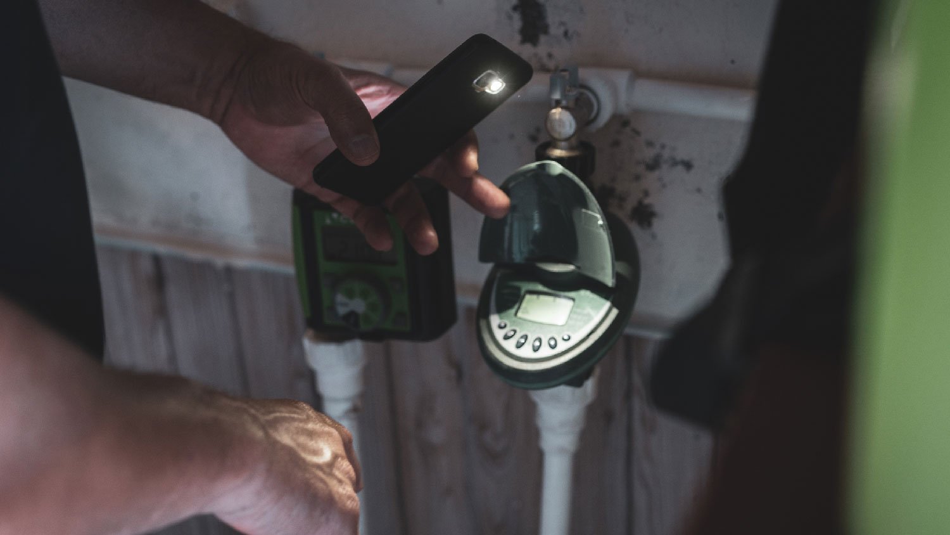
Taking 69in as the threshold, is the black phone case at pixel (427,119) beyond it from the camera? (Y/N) N.
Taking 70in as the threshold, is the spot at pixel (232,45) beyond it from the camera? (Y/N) N.
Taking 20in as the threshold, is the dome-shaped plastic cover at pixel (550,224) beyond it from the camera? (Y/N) Y.
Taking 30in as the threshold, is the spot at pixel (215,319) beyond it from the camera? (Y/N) Y.
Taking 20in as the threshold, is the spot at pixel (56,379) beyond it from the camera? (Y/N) Y.
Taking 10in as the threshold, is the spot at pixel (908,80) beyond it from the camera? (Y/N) Y.
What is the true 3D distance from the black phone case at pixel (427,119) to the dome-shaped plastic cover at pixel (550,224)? About 4.3in.
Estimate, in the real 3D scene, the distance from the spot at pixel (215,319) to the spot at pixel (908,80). Estimated: 33.7in.
